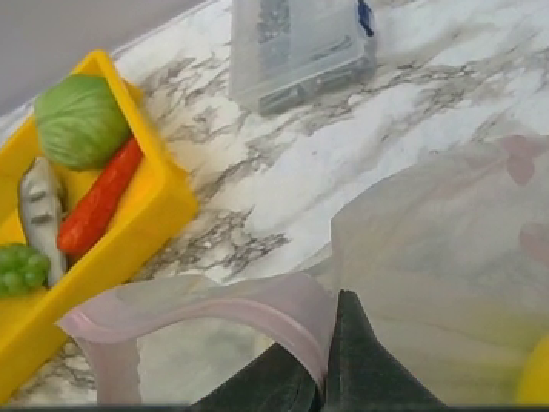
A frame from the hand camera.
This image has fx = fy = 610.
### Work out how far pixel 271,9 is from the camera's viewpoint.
58.8 centimeters

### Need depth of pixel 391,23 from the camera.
54.3 centimeters

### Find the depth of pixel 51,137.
63.9 centimeters

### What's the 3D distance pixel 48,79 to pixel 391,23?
50.2 centimeters

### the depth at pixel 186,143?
64.2 centimeters

